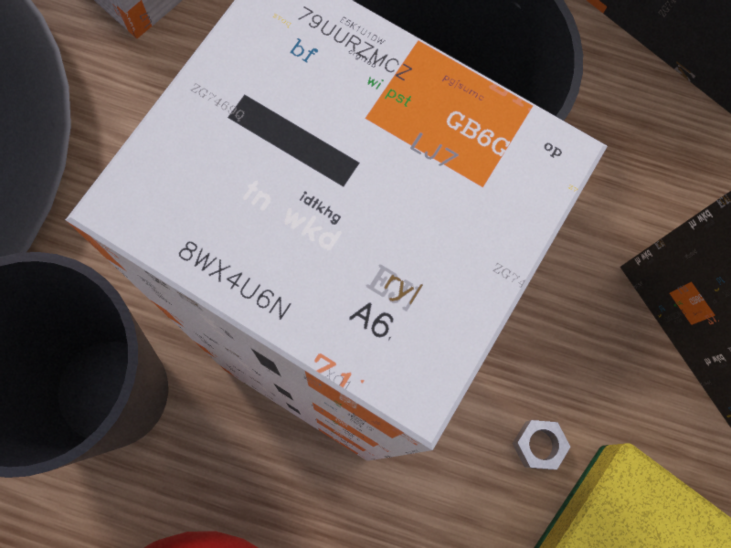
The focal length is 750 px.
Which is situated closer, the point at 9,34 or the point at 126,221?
the point at 126,221

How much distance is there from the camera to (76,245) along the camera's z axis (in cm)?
33.6

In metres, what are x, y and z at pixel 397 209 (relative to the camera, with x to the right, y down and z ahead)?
(0.006, -0.011, 0.129)

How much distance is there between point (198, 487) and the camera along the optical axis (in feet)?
1.027

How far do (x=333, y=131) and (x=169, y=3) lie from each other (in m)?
0.268

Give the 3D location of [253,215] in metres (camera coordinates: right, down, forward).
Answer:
(-0.019, -0.010, 0.128)

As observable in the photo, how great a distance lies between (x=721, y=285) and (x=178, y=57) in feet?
0.854

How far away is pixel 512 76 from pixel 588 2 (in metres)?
0.103

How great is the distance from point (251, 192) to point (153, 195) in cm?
1.6

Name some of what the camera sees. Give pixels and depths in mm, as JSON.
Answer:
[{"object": "box", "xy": [338, 215], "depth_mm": 128}]

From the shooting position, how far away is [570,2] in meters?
0.380

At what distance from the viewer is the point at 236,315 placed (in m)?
0.123

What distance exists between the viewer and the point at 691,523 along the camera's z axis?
29.1cm

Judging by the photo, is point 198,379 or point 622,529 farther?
point 198,379

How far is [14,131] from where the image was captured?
336 millimetres

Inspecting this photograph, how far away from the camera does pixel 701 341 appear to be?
314 millimetres

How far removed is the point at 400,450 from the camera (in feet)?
0.523

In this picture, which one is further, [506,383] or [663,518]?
[506,383]
